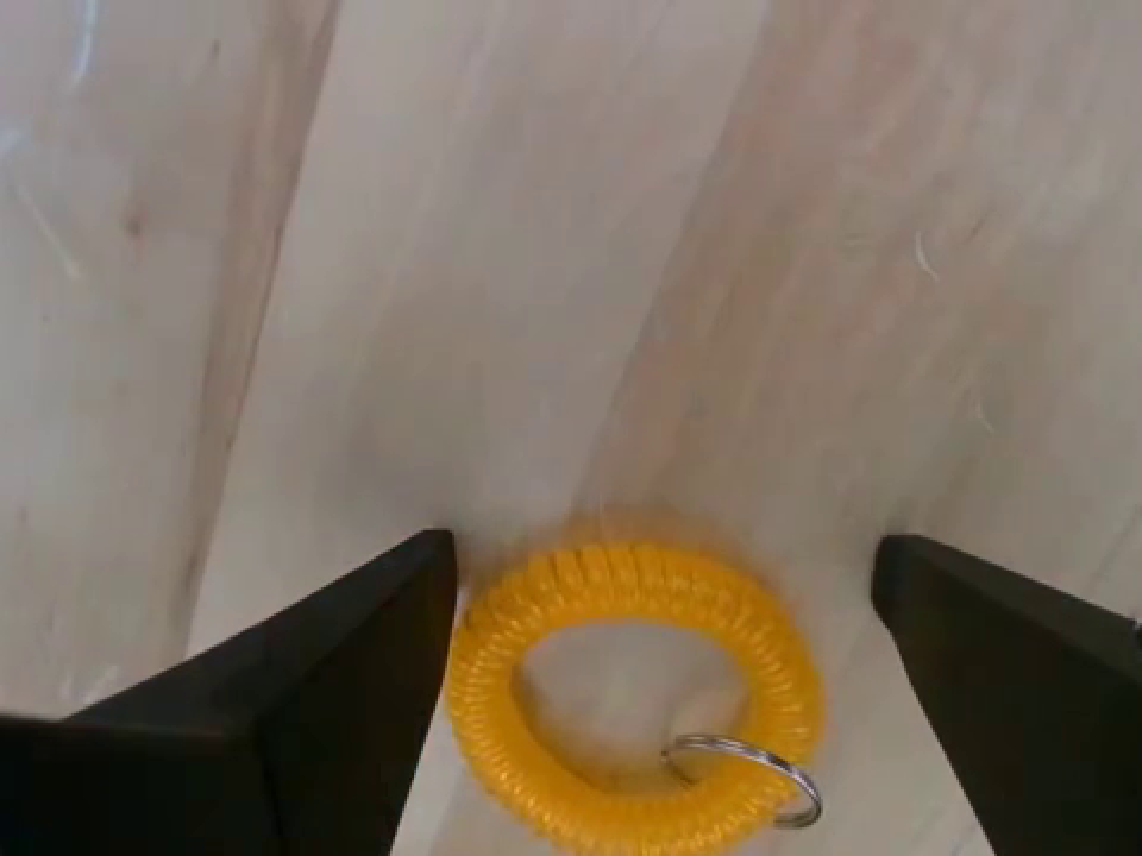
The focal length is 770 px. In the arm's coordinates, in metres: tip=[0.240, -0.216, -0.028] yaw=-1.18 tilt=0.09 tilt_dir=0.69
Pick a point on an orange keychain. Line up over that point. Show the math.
Orange keychain: at (634, 700)
Spot straight below the gripper: (681, 569)
Gap right in the picture ≈ -0.007 m
Gap up in the picture ≈ -0.011 m
Picture right, in the arm's axes = (cos(yaw), sin(yaw)) = (cos(-1.18), sin(-1.18)) = (0.381, -0.925)
Picture up, in the arm's axes = (-sin(yaw), cos(yaw)) = (0.925, 0.381)
Move = gap right · picture right + gap up · picture up = -0.007 · (0.381, -0.925) + (-0.011) · (0.925, 0.381) = (-0.013, 0.002) m
New position = tip + move = (0.240, -0.216) + (-0.013, 0.002) = (0.227, -0.214) m
Length of the move = √((-0.013)² + 0.002²) = 0.013 m
Lined up to begin with (within 0.02 m)? 0.013 < 0.02, so yes
